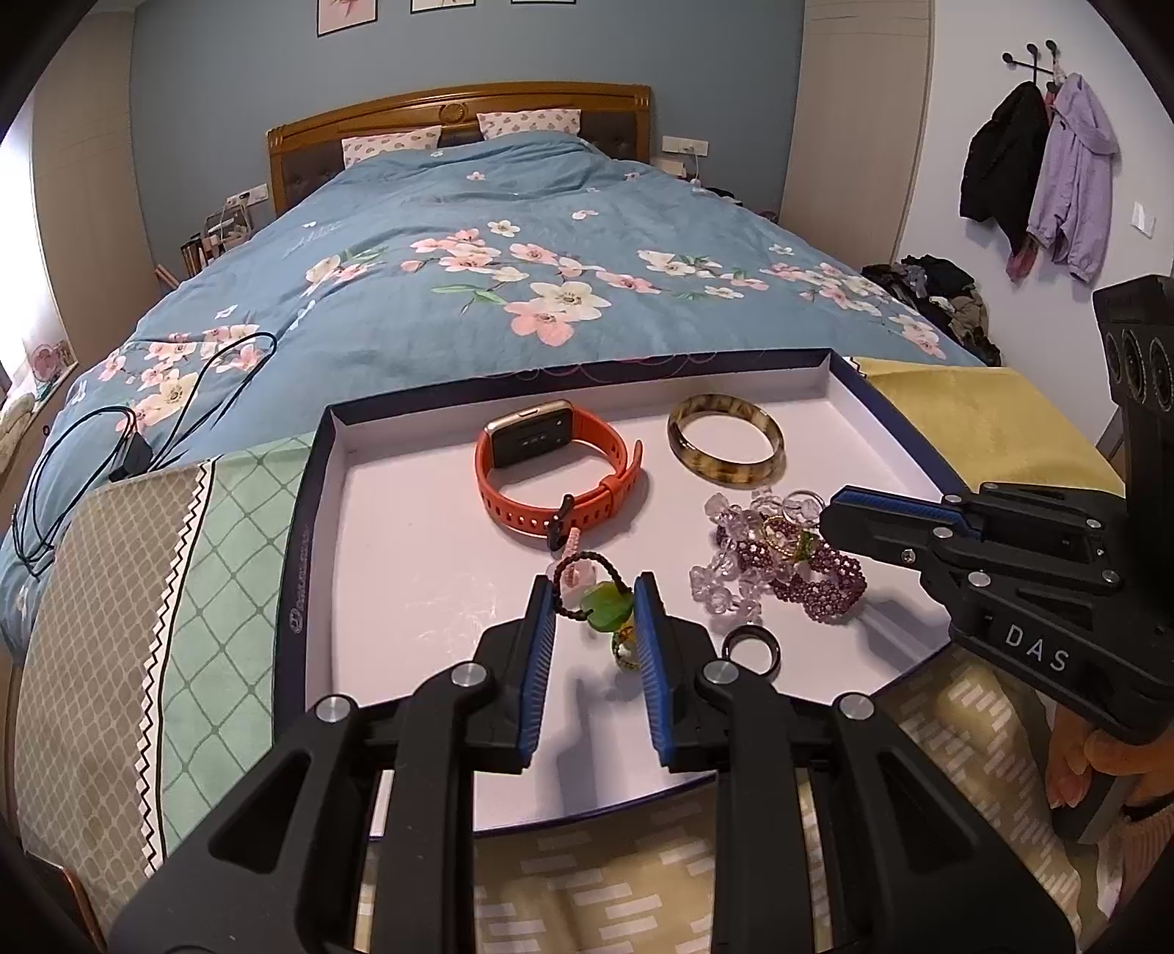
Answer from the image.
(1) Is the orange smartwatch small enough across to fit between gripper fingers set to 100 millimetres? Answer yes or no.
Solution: Yes
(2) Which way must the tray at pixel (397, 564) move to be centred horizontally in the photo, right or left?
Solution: right
